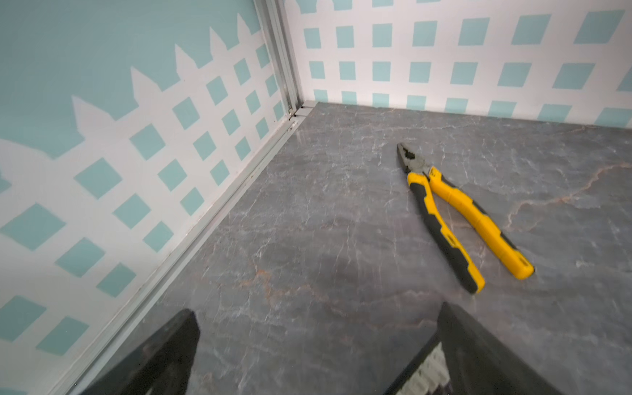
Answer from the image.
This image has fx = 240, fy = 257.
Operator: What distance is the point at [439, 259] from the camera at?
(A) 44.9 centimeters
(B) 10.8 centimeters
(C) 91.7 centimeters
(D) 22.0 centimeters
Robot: (D) 22.0 centimeters
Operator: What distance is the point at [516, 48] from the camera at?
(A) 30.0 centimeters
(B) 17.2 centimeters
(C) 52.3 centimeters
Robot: (A) 30.0 centimeters
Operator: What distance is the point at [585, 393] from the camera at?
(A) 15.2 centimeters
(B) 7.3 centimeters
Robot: (A) 15.2 centimeters
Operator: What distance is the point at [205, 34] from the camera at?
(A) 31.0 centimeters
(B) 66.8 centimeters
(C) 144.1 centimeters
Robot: (A) 31.0 centimeters
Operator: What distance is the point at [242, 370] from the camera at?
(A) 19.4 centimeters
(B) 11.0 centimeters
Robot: (A) 19.4 centimeters
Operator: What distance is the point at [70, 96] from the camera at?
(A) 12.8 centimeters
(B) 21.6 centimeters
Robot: (B) 21.6 centimeters
